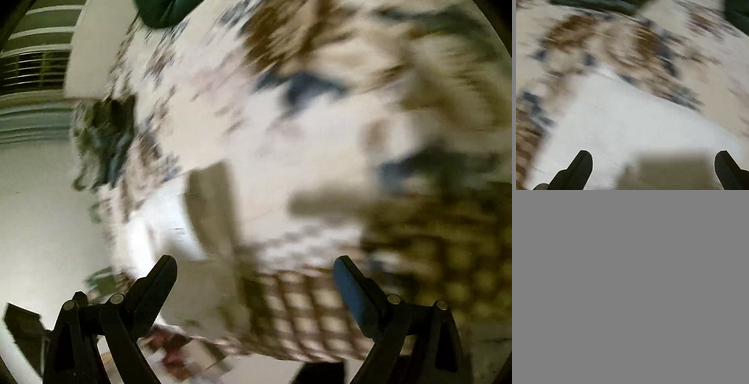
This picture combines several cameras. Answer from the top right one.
Is distance camera to the white pants @ (628,137) smaller than 37 centimeters? Return a boolean.
true
How much more remote from the camera is the point at (562,59) than the point at (644,143) (cm)? Round it. Use a full sentence.
From the camera, the point at (562,59) is more distant than the point at (644,143) by 8 centimeters.
Depth reading at the bed @ (622,42) (cm)? Round it. Use a full sentence.
The image puts the bed @ (622,42) at a depth of 40 centimeters.
